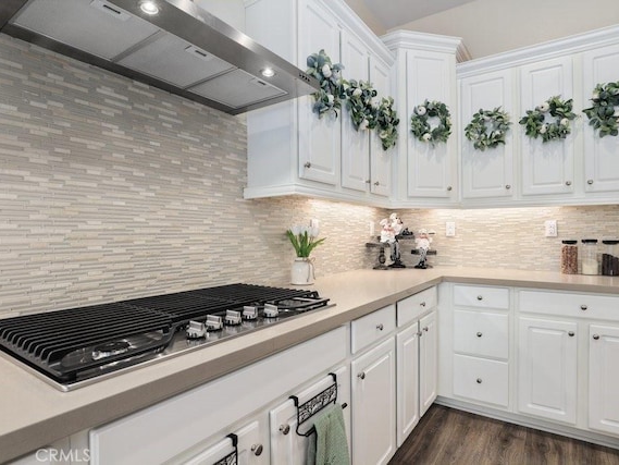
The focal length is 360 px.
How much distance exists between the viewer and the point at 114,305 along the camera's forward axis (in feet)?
4.27

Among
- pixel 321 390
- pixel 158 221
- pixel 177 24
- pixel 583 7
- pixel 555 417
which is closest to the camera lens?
pixel 177 24

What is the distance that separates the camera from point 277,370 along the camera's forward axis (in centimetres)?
108

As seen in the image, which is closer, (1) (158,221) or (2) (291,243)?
(1) (158,221)

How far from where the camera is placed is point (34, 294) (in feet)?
3.85

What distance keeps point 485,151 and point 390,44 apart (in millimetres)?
1085

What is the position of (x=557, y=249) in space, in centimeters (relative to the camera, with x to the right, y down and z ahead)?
(183, 13, 260)

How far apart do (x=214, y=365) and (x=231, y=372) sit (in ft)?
0.30

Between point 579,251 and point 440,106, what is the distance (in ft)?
4.75

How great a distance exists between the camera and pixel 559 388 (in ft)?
7.00

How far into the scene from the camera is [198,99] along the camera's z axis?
1.63m

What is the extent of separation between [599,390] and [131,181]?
266 cm

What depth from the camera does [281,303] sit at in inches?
55.9

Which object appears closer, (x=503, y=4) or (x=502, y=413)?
(x=502, y=413)

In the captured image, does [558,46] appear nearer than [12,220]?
No

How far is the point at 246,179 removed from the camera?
1909mm

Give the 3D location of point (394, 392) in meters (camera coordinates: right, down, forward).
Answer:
(0.43, 0.81, 1.82)

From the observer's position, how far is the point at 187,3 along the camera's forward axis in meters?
0.97

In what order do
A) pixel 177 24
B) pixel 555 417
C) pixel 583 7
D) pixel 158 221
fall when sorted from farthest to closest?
pixel 583 7 > pixel 555 417 > pixel 158 221 > pixel 177 24

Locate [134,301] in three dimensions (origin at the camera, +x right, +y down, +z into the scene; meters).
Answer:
(-0.65, 0.26, 1.38)

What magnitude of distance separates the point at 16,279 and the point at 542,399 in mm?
2702

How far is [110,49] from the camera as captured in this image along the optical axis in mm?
1197

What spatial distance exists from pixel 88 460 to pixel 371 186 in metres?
2.03
